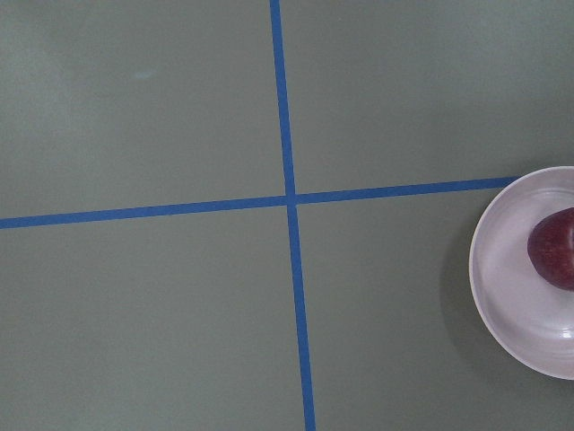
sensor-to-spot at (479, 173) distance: 16.7 inches
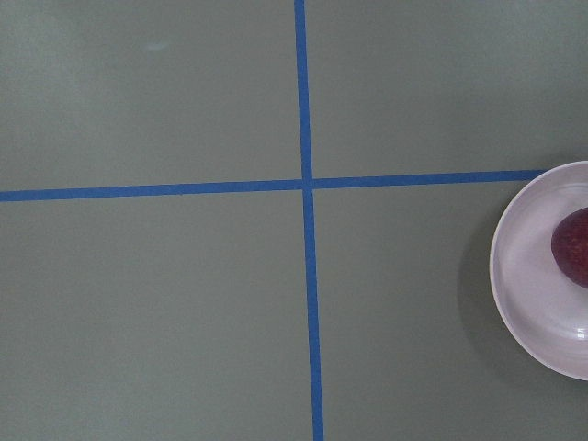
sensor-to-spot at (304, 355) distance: 16.1 inches
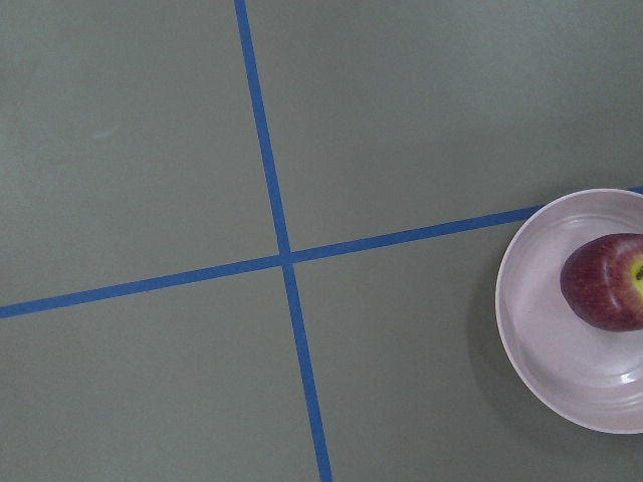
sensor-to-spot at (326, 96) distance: 16.9 inches
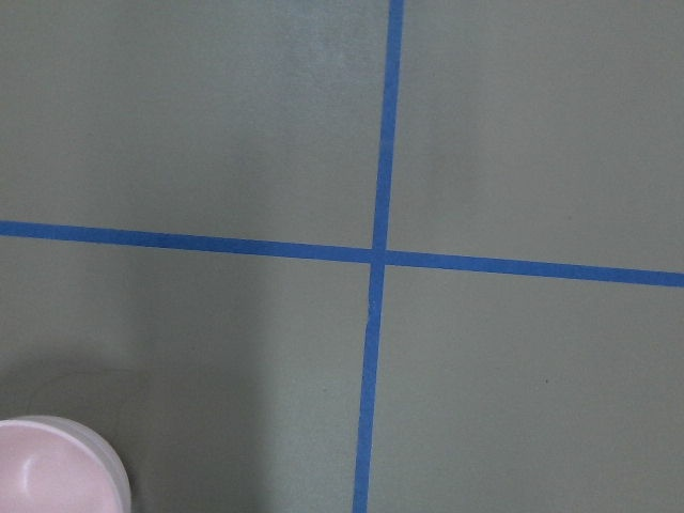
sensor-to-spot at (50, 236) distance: 12.9 inches
